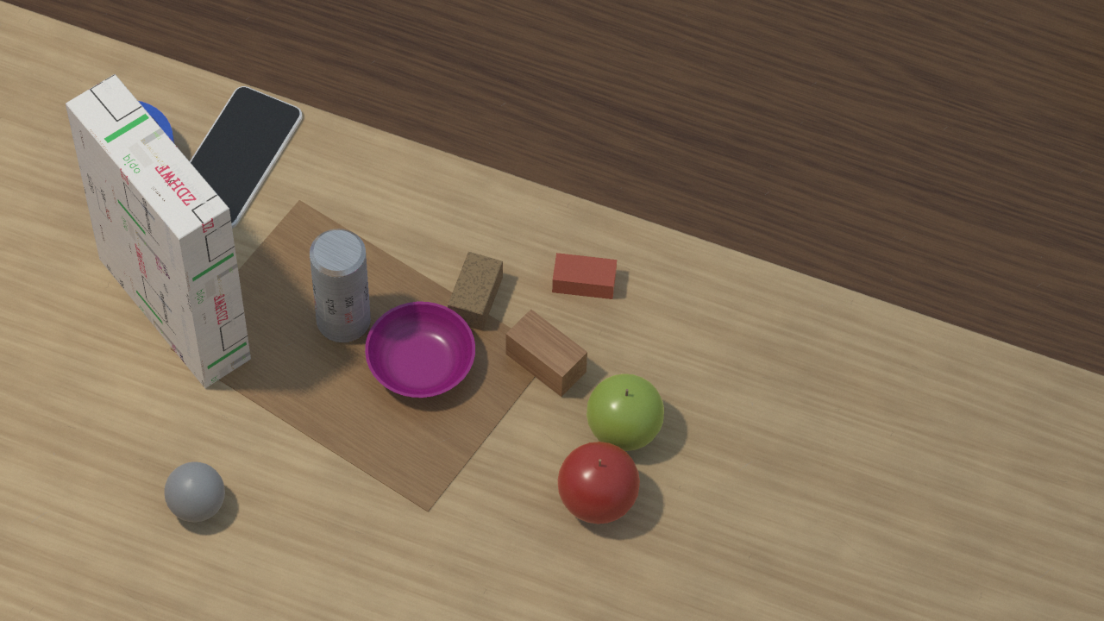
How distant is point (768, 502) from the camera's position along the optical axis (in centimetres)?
289.6

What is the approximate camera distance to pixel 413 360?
2.961 metres

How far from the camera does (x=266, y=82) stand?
12.932 feet

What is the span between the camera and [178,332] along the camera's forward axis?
114.45 inches

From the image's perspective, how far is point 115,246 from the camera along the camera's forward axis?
2.930m

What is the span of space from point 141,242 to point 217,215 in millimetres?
142

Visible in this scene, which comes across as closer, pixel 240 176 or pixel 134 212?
pixel 134 212

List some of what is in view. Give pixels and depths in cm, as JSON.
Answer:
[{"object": "box", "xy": [160, 229], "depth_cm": 274.4}, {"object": "block", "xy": [584, 276], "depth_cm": 299.0}]

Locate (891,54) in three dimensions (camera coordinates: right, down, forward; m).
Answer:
(0.443, -0.334, 3.978)

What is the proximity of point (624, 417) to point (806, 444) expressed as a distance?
188mm

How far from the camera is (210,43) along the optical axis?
3.971 meters

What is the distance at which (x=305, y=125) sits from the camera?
3104 mm

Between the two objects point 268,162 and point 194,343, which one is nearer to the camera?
point 194,343

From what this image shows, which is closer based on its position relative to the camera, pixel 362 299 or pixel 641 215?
pixel 362 299

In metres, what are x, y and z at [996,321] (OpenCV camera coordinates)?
(0.552, 0.013, 3.778)

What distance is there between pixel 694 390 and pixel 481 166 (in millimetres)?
332

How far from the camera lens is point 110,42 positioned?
124.10 inches

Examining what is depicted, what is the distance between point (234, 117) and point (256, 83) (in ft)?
2.792
